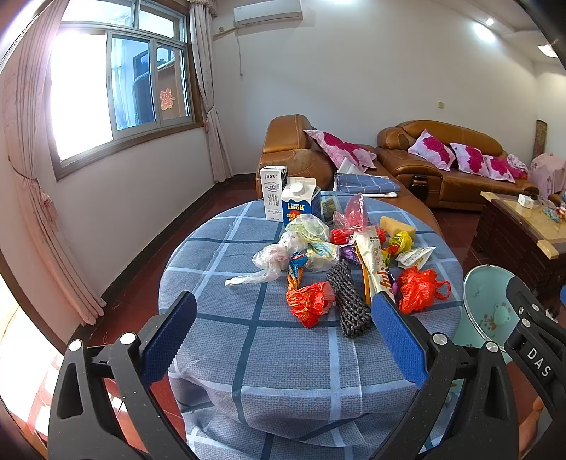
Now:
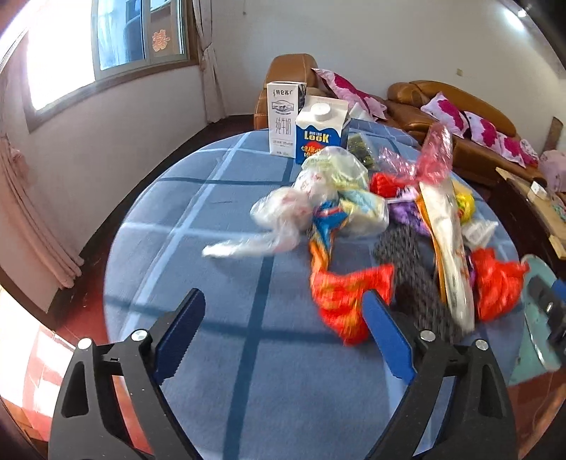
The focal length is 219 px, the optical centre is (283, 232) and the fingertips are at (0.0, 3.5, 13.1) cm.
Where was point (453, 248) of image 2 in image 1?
[374, 269]
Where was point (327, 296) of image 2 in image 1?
[293, 300]
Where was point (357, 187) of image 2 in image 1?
[319, 240]
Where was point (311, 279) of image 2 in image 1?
[286, 294]
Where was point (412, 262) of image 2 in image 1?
[344, 280]
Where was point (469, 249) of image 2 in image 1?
[403, 269]
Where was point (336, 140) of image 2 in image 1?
[308, 208]
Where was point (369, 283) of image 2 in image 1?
[313, 291]
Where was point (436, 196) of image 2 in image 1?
[363, 239]
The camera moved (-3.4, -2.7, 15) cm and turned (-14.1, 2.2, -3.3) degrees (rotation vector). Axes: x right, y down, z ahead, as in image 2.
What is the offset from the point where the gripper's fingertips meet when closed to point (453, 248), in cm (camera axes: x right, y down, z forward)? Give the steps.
In image 1: (374, 269)
Lens distortion: too large to triangulate
Depth ≈ 15.2 cm
Right of the camera ≈ 15.2 cm
Down from the camera ≈ 1.4 cm
Offset = (right, down, depth) - fingertips = (15.2, 1.4, 15.2) - (0.0, 3.5, 13.1) = (15.2, -2.1, 2.1) cm
Between the fingers? no
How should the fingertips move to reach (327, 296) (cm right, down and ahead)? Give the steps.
In image 1: (293, 300)
Lens distortion: small
With the camera's turn undone = (293, 300) rotated by (14.1, -2.2, 3.3) degrees = (282, 244)
Shift in y = 244 - 296 = -52 px
Pixels from centre = 244 - 232 = 12 px
Depth = (focal length * move down - pixels from centre * move ahead) / shift = (219 * (-2.7) - 12 * 15) / (-52) = (-591.3 - 180) / (-52) = -771.3 / (-52) = 14.8 cm
Right of the camera ≈ 3.1 cm
Down from the camera ≈ 4.5 cm
Offset = (right, down, depth) - fingertips = (3.1, 4.5, 14.8) - (0.0, 3.5, 13.1) = (3.1, 1.0, 1.7) cm
Between the fingers? maybe
